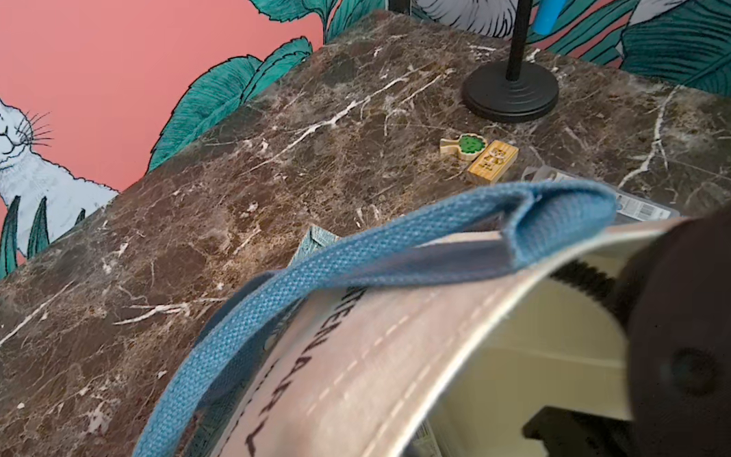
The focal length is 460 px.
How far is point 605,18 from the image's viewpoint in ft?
2.449

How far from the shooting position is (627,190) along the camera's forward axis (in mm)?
523

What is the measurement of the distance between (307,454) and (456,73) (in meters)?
0.665

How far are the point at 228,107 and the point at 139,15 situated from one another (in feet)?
0.580

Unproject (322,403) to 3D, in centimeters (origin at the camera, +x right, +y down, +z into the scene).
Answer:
(-1.0, 3.7, 10.1)

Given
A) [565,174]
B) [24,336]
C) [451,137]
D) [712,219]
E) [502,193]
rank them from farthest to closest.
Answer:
[451,137] > [565,174] > [24,336] > [502,193] > [712,219]

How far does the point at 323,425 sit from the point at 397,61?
0.692 metres

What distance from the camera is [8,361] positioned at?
1.387 feet

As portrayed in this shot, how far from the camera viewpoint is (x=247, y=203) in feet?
1.806

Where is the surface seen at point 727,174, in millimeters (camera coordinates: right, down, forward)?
(371, -51, 533)

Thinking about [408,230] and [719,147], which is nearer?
[408,230]

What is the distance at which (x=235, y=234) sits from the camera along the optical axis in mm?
518

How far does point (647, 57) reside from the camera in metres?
0.743

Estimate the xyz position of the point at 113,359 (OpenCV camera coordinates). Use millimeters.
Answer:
(-248, 120, 419)

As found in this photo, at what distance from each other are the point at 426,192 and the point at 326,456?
0.462 metres

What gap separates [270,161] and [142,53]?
196 millimetres

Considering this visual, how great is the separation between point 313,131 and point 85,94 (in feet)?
0.925

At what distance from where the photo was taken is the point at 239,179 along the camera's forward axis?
57.9 centimetres

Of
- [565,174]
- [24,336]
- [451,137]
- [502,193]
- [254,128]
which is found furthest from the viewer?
[254,128]

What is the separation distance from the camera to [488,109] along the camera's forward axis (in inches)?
24.30

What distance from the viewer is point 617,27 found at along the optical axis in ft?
2.439

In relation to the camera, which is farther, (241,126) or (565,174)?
(241,126)

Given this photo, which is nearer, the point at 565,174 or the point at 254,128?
the point at 565,174
